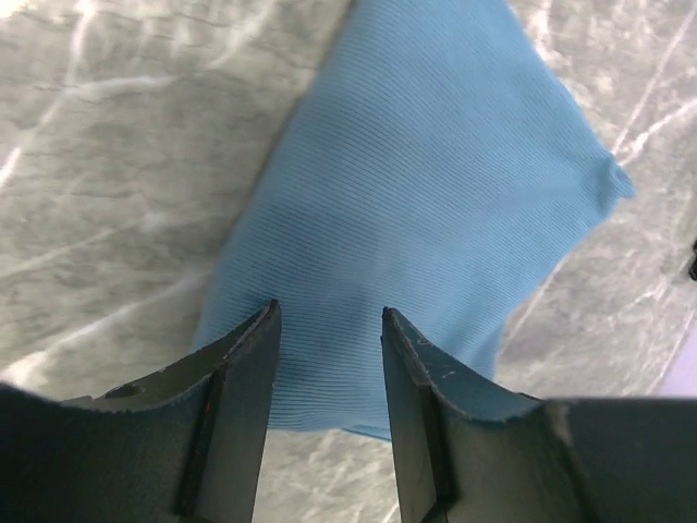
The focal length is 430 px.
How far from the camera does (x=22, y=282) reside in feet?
0.43

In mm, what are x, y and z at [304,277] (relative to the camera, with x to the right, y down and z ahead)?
(-16, 5, 162)

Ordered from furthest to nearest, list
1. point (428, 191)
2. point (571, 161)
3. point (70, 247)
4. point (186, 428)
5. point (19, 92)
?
point (571, 161)
point (428, 191)
point (70, 247)
point (19, 92)
point (186, 428)

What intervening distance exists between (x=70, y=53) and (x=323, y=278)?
0.349ft

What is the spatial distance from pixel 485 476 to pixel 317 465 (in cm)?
21.6

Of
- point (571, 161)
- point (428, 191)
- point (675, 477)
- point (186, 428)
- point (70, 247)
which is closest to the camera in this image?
point (675, 477)

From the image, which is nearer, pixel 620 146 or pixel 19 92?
pixel 19 92

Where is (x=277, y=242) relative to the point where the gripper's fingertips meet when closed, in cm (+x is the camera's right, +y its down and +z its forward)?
(-1.9, -2.6, 0.5)

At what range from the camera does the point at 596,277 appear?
347 millimetres

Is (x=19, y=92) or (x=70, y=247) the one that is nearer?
(x=19, y=92)

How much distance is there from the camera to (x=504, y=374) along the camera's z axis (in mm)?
322

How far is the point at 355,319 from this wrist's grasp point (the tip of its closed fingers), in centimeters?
3.7

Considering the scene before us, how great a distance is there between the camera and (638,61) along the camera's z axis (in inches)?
10.58

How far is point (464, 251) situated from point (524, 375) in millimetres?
184

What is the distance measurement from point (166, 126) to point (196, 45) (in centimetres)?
2.7

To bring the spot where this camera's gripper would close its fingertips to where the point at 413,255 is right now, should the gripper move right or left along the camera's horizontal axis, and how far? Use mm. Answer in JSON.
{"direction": "right", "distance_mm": 36}

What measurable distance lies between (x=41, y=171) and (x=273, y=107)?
7.6 cm

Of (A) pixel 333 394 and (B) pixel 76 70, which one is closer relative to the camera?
(B) pixel 76 70

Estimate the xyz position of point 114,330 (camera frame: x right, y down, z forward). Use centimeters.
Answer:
(-8.4, 2.4, 15.3)

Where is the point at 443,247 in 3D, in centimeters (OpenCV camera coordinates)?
(4.6, -0.8, 20.1)

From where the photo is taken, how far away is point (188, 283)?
16.2 centimetres

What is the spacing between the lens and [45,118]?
12.0 centimetres

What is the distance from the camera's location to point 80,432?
0.04m

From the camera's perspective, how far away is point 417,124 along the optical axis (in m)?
0.16

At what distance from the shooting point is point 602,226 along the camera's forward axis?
0.32 meters

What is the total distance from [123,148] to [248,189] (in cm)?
4.4

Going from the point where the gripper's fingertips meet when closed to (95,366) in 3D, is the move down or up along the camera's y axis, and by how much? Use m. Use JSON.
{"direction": "down", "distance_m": 0.020}
